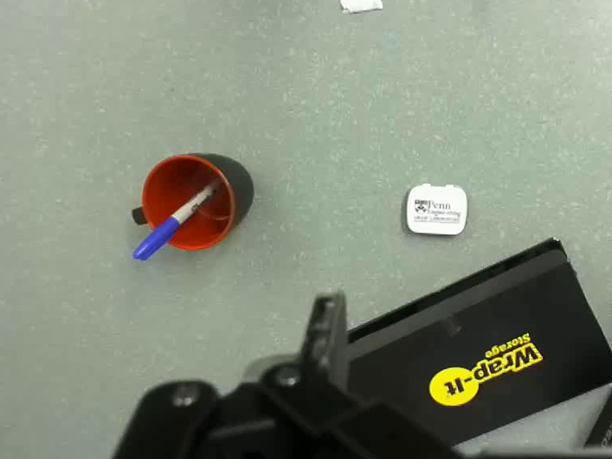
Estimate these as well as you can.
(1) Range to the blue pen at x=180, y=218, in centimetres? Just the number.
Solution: 57.2
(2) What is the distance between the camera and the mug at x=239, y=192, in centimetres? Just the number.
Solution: 57.1
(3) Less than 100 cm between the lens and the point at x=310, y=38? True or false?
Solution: True
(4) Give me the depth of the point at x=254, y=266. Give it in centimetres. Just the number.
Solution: 64.8
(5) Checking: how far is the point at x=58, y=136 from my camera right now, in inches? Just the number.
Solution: 26.4
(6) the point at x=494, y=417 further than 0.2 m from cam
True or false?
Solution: True
